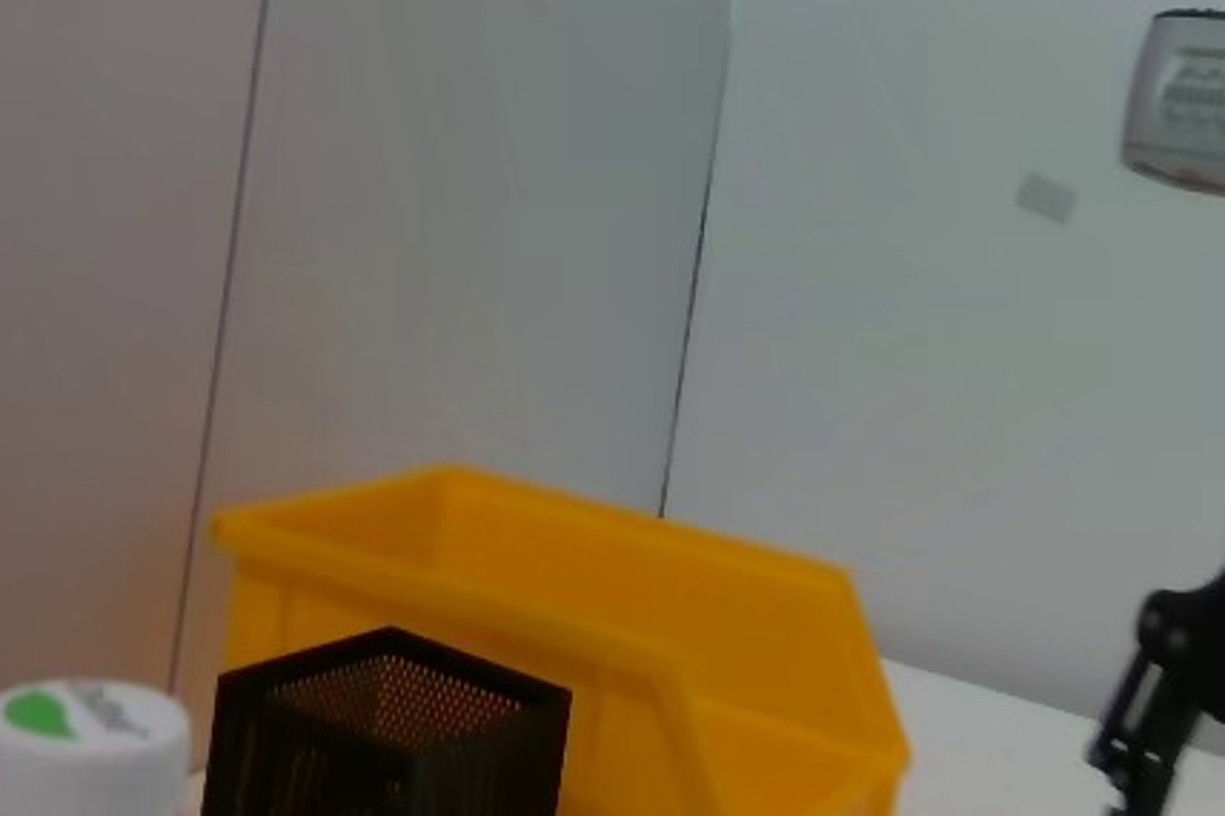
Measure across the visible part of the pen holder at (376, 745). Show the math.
True size ≈ 9.7 cm
Edge pixels: (213, 738), (565, 738)
Apparent size = 565 − 213 = 352 px
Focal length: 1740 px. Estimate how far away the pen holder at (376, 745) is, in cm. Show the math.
Distance from the camera = focal length × true size ÷ apparent size = 1740 × 9.7 ÷ 352 = 47.9 cm
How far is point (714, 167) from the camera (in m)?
1.004
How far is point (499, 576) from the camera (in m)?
0.695
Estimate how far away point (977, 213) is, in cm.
95.4
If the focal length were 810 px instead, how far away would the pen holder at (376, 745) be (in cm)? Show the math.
Distance from the camera = focal length × true size ÷ apparent size = 810 × 9.7 ÷ 352 = 22.3 cm
